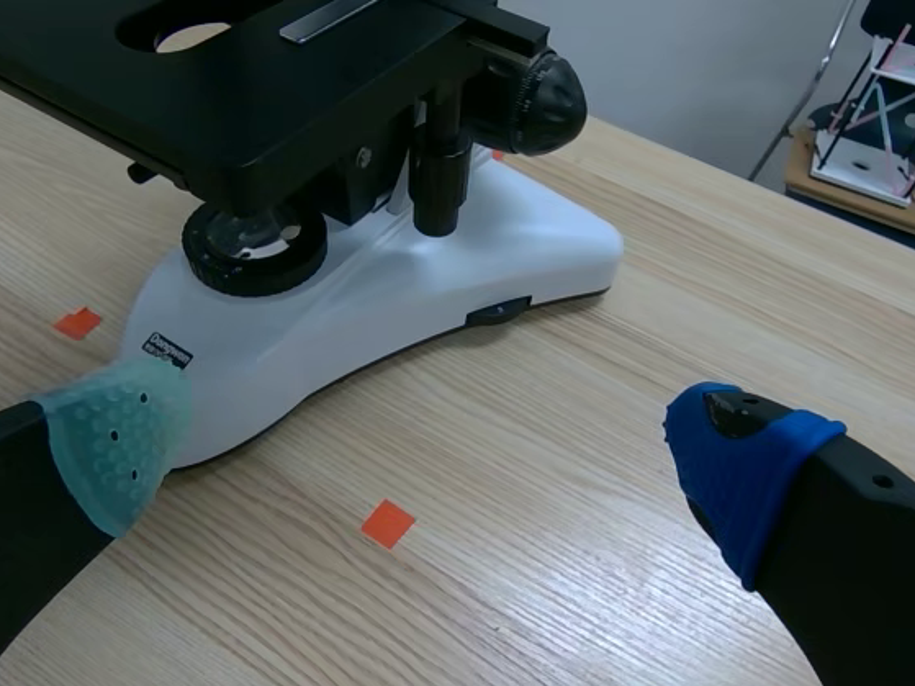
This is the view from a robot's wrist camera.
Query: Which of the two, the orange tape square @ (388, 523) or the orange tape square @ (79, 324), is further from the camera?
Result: The orange tape square @ (79, 324)
